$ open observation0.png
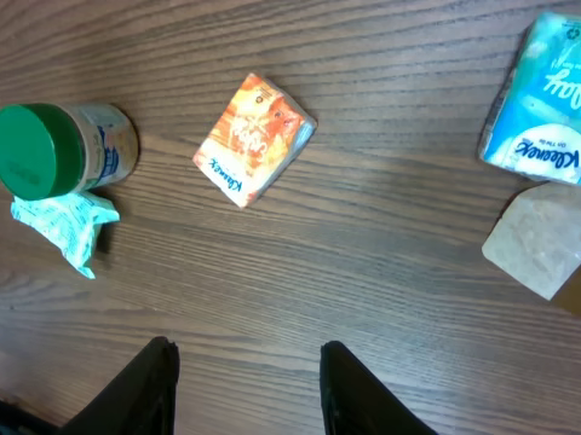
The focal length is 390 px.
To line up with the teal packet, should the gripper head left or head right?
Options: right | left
right
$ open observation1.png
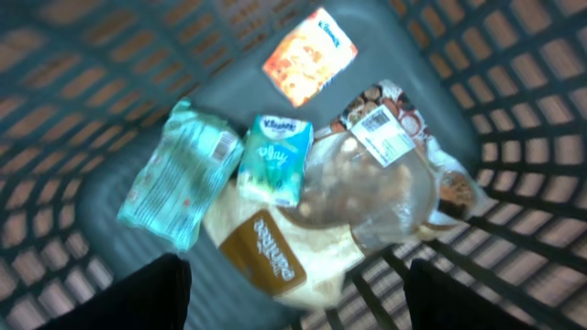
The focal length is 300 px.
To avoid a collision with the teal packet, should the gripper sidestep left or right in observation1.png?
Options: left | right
right
